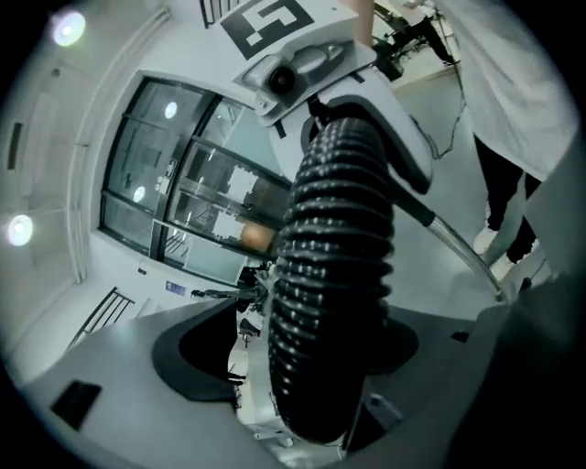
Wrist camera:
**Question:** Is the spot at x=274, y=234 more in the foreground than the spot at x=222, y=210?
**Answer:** No.

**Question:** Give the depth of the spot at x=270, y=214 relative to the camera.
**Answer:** ~3.0 metres.

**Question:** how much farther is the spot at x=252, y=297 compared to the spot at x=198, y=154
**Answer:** ~0.7 metres.

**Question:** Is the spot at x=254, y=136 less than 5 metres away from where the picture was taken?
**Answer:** Yes.

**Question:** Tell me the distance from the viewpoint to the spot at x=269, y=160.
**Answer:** ~2.6 metres.

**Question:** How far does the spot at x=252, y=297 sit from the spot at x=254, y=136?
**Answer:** ~3.3 metres.

